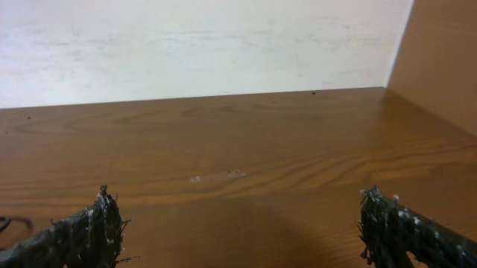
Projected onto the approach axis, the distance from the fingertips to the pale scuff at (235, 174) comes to 228 mm.
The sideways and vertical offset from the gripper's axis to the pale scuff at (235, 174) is 2 mm left and 133 mm down.
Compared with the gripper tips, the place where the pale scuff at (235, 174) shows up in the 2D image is higher.
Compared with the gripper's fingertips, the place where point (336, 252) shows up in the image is lower.
